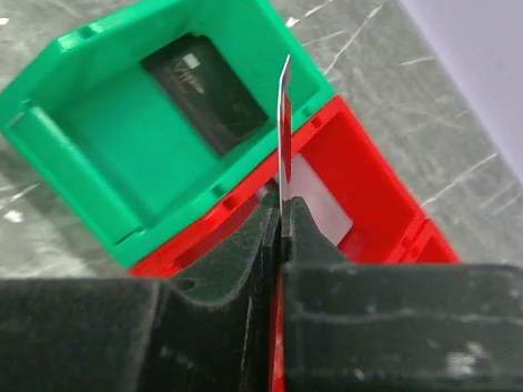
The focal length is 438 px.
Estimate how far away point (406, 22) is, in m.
0.529
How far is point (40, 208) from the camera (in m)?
0.269
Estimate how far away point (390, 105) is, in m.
0.472
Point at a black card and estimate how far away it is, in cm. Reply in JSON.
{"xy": [204, 92], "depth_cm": 34.6}
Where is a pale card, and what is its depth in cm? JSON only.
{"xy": [321, 204], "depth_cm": 37.6}
